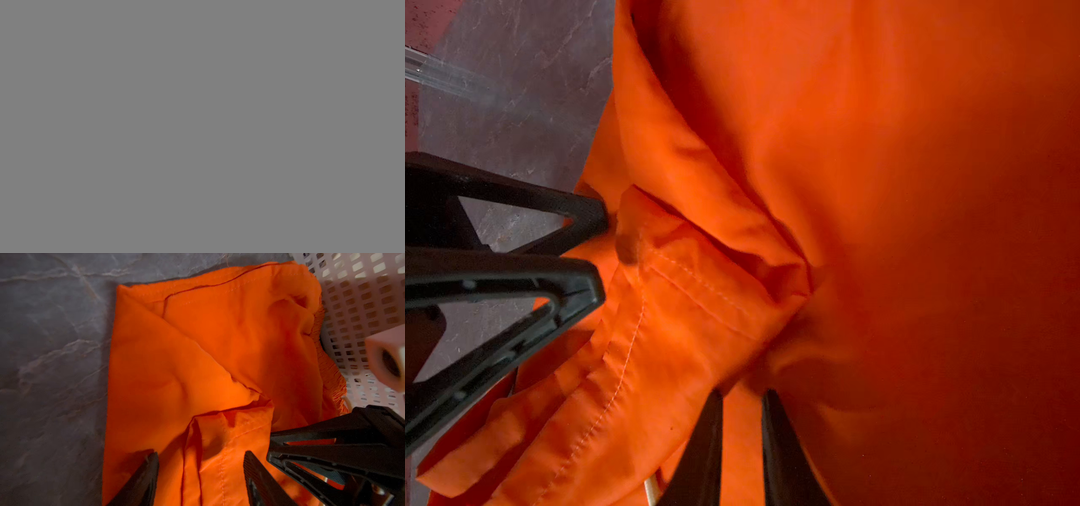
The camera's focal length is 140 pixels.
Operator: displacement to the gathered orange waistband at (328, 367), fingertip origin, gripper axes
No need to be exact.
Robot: 18 centimeters right, 1 centimeter up, 12 centimeters forward.
